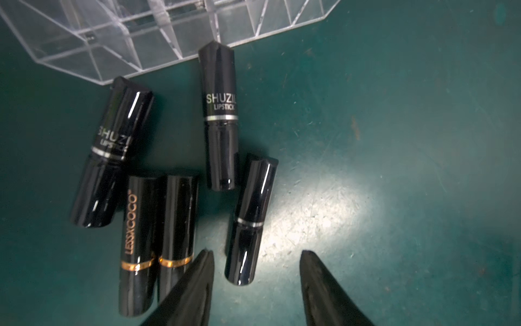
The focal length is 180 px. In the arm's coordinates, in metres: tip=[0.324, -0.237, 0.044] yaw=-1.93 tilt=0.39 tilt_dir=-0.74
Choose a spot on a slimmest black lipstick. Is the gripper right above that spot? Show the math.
Slimmest black lipstick: pixel (250, 215)
Going straight down, the gripper lands at: (253, 245)
Offset right in the image: about -0.001 m
Offset up in the image: about 0.018 m
Image right, in the arm's axes = (cos(yaw), sin(yaw)) = (cos(-1.93), sin(-1.93)) = (-0.352, -0.936)
Image up, in the arm's axes = (-sin(yaw), cos(yaw)) = (0.936, -0.352)
Move = offset right * image right + offset up * image up = -0.001 * (-0.352, -0.936) + 0.018 * (0.936, -0.352) = (0.017, -0.005) m
New position = tip + move = (0.324, -0.237) + (0.017, -0.005) = (0.341, -0.242) m
Distance to move = sqrt(0.017^2 + (-0.005)^2) = 0.018 m
Lined up (within 0.02 m)? 0.018 < 0.02, so yes
